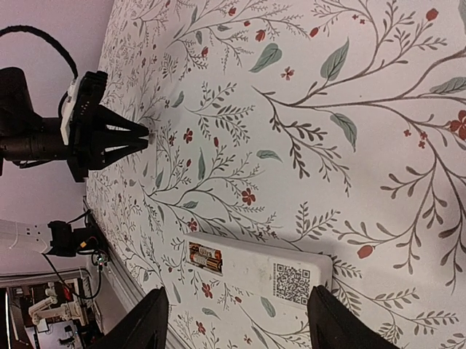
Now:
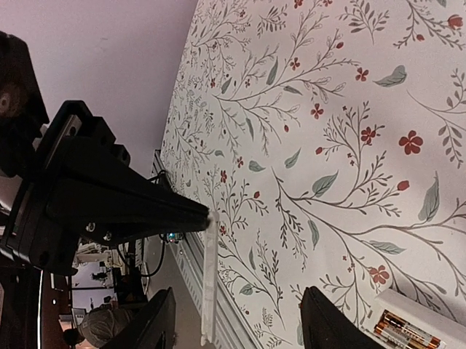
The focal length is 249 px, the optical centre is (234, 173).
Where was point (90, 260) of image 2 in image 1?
[49, 316]
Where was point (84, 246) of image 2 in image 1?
[41, 302]
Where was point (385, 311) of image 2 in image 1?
[190, 243]
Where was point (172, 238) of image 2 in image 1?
[102, 261]
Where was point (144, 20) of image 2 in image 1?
[59, 87]
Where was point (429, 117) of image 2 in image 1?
[193, 116]
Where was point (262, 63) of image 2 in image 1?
[129, 110]
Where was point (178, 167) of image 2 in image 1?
[97, 204]
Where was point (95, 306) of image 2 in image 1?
out of view
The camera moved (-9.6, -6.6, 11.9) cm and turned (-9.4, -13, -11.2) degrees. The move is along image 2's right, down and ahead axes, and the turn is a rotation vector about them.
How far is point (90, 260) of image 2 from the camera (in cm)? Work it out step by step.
Match in image 1: (49, 316)
Lens distortion: too large to triangulate
Depth ≈ 119.4 cm
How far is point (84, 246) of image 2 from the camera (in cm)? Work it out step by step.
Match in image 1: (41, 302)
Lens distortion: too large to triangulate
Depth ≈ 115.0 cm
